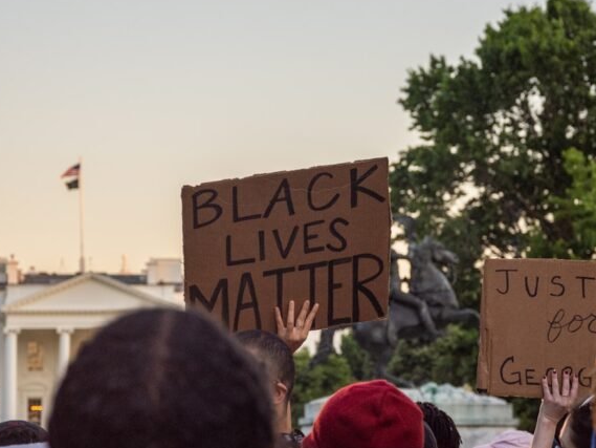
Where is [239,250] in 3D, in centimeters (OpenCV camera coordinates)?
(-19, 8, 528)

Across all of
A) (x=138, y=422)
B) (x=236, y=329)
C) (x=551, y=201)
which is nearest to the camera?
(x=138, y=422)

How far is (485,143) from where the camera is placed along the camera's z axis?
38.7m

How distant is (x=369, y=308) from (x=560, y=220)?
34.3m

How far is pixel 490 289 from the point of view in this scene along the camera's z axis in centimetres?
520

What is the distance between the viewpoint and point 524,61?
38425 millimetres

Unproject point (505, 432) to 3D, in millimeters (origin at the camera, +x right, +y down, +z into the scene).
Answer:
(769, 773, 6108)

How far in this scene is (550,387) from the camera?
4.63 metres

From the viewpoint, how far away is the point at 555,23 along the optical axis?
39684 mm

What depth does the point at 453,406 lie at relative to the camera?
17826 mm

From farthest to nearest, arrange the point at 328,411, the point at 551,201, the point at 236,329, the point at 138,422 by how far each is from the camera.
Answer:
the point at 551,201 → the point at 236,329 → the point at 328,411 → the point at 138,422

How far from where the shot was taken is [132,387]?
176 centimetres

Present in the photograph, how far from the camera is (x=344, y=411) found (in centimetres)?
287

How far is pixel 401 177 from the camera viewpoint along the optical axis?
38773 mm

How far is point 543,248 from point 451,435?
31.7 metres

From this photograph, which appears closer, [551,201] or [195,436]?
[195,436]

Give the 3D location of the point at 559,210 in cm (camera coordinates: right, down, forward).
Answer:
(608, -32, 3824)

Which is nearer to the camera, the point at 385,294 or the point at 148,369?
the point at 148,369

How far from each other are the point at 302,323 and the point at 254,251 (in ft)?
1.44

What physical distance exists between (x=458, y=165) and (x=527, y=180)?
180 centimetres

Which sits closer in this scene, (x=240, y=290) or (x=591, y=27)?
(x=240, y=290)

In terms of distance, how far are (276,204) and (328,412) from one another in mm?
2466

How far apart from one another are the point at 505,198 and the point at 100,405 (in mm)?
38021
